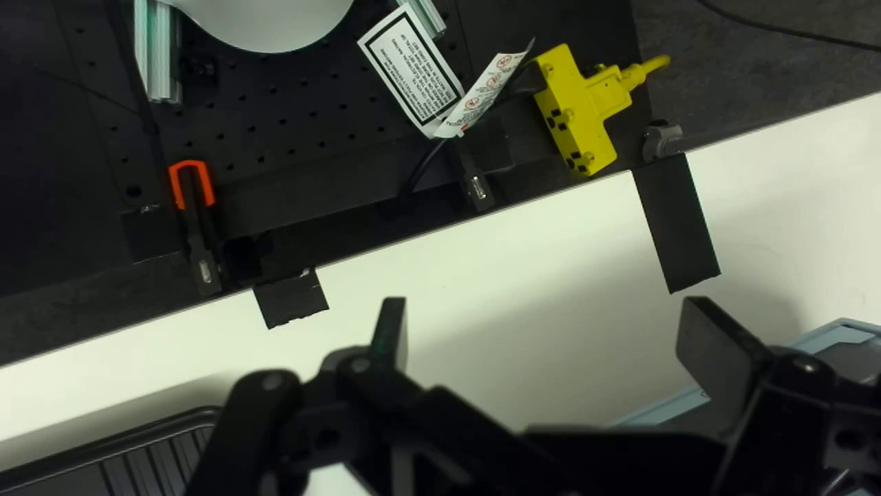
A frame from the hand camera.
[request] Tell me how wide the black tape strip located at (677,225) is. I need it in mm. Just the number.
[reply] 49
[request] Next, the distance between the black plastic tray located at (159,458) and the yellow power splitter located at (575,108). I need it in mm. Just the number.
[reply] 428
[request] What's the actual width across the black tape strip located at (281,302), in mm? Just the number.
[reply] 33
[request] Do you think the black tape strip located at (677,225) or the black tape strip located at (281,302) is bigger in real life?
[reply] black tape strip located at (677,225)
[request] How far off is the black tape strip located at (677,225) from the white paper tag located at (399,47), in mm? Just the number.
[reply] 283
